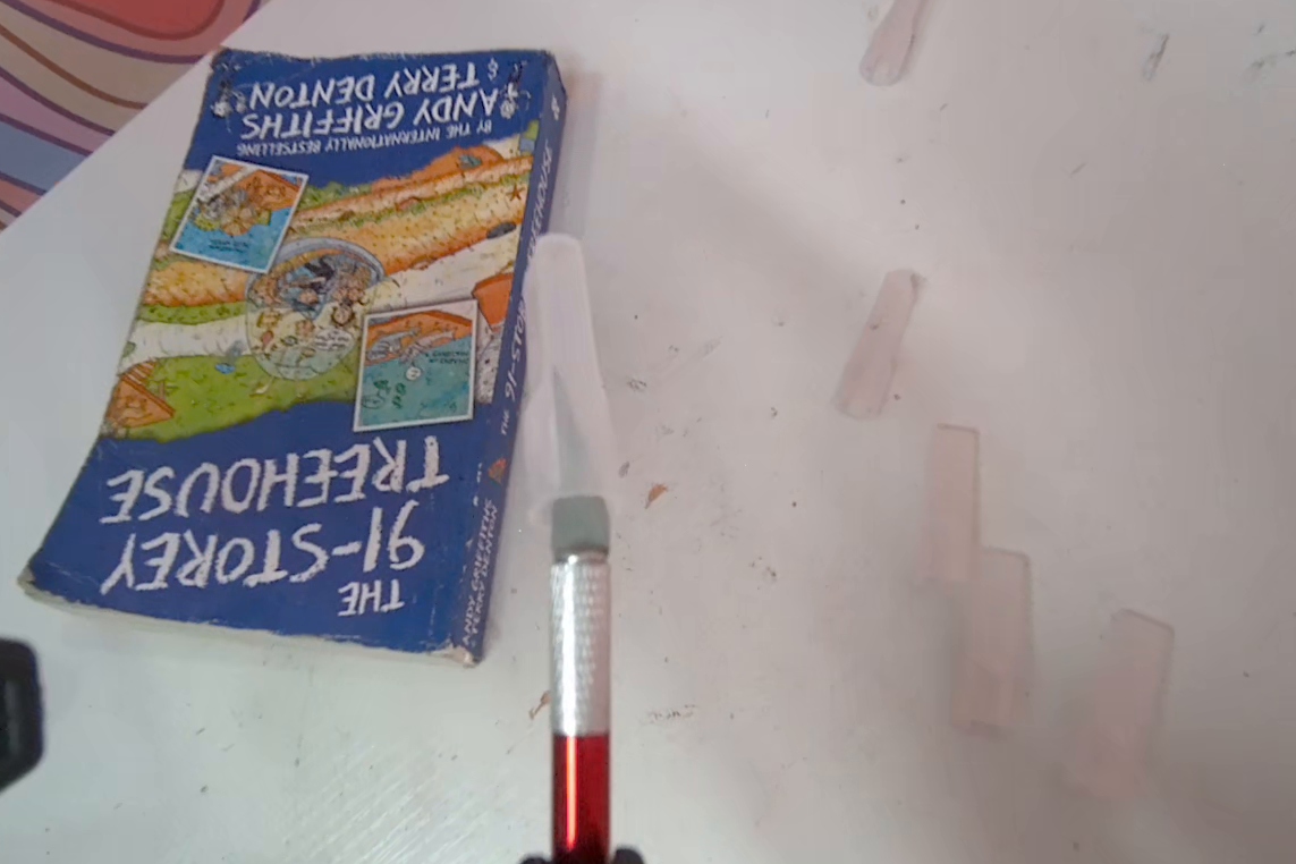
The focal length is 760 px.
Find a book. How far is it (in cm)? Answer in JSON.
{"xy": [289, 488], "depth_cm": 22.8}
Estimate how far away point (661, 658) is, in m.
0.211
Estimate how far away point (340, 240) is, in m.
0.257
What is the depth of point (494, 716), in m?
0.218
